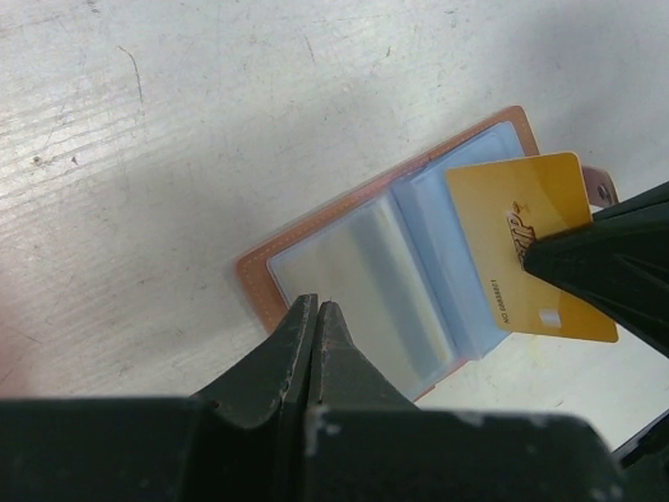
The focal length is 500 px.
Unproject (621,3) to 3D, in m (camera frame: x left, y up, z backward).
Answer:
(-0.152, 0.131, -0.263)

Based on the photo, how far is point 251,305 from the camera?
0.207 m

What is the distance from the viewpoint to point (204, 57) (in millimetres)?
188

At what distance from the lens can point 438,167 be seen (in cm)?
22.7

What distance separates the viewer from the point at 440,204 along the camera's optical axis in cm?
23.2

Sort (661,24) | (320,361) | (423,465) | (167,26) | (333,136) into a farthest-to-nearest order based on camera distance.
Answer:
(661,24) > (333,136) > (167,26) > (320,361) > (423,465)

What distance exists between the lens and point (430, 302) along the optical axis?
24.0 cm

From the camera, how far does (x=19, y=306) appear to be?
175 millimetres

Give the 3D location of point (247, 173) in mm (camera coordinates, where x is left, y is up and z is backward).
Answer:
(34, 31, -200)

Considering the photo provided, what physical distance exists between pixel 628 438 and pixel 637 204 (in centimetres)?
21.5

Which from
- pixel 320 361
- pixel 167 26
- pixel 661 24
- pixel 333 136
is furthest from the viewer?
pixel 661 24

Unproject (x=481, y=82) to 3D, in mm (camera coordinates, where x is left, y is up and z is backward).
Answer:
(-69, 80, -236)

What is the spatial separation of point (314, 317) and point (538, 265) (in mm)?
110

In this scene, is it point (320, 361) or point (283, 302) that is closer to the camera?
point (320, 361)

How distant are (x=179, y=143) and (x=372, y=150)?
0.081 metres

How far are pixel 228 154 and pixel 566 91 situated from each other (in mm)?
178

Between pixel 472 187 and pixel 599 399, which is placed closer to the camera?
pixel 472 187

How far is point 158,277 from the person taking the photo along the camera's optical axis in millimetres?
192

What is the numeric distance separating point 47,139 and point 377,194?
12.9 cm

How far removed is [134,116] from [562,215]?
0.161 meters

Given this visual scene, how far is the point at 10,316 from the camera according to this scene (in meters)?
0.174

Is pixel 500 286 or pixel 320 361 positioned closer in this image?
pixel 320 361

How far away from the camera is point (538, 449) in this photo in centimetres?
3.1
